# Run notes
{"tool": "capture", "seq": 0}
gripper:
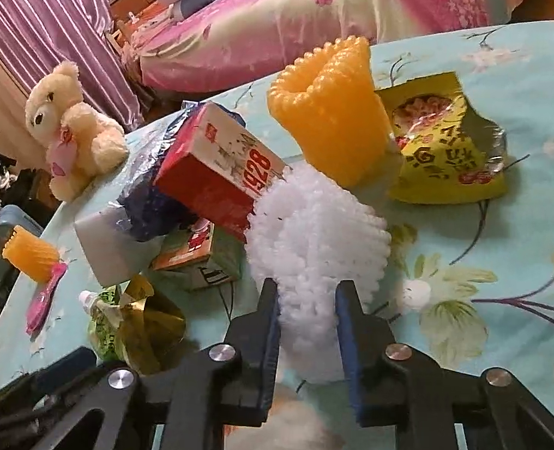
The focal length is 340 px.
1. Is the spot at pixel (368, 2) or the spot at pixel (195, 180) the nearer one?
the spot at pixel (195, 180)
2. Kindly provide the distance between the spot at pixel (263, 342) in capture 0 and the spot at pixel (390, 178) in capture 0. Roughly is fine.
5 inches
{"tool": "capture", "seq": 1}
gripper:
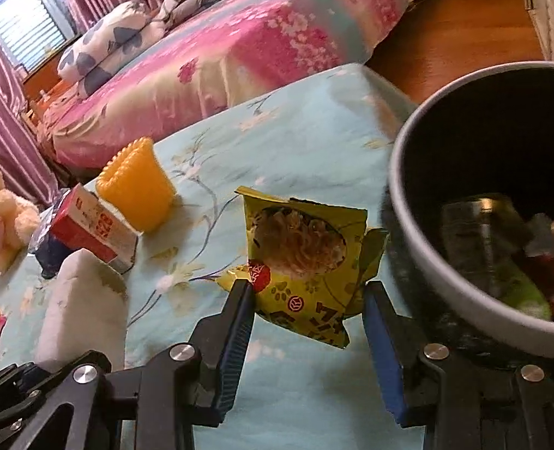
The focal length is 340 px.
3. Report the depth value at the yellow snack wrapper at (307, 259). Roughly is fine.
5 inches
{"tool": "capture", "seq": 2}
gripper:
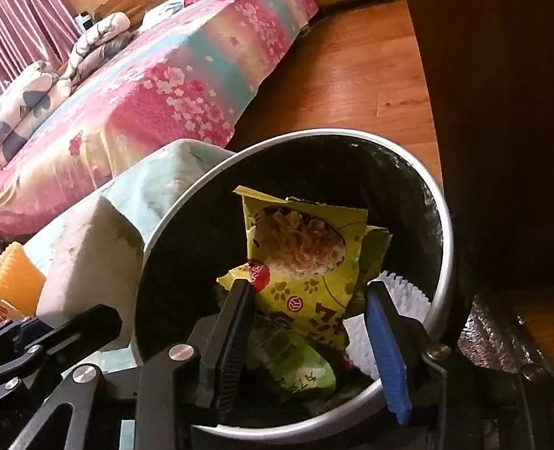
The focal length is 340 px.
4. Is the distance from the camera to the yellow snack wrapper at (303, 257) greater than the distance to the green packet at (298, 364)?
no
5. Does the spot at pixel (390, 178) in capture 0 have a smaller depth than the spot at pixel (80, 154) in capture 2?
yes
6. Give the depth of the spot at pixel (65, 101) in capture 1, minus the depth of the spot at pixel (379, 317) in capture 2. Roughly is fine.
64 inches
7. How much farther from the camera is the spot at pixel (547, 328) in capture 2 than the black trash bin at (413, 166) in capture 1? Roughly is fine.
8 inches
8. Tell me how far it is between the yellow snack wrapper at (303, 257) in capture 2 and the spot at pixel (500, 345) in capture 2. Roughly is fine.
13 inches
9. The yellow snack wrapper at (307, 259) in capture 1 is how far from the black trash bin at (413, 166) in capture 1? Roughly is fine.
3 inches
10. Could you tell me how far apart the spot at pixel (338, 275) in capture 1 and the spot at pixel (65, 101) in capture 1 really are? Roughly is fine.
88 inches
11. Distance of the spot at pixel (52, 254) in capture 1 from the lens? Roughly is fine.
10 inches
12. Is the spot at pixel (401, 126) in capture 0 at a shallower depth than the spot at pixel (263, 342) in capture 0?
no
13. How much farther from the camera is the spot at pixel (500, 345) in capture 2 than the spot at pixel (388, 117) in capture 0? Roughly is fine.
5 inches
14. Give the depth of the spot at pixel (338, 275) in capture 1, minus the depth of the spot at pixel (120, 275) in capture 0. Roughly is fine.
-2 inches
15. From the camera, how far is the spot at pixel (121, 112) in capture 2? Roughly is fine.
27 inches
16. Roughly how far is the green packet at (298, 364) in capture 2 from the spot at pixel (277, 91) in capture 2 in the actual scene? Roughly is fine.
49 inches
